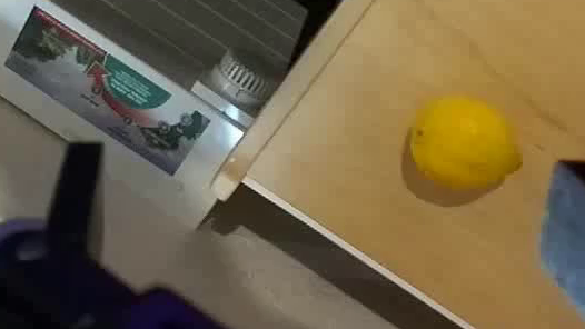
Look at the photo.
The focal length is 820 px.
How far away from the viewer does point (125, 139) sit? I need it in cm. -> Depth: 79.6 cm.
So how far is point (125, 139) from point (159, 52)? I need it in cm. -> Looks like 9.3 cm.
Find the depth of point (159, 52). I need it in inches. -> It's 31.2 in away.
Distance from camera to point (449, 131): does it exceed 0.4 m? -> Yes.
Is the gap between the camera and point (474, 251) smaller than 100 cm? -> Yes.
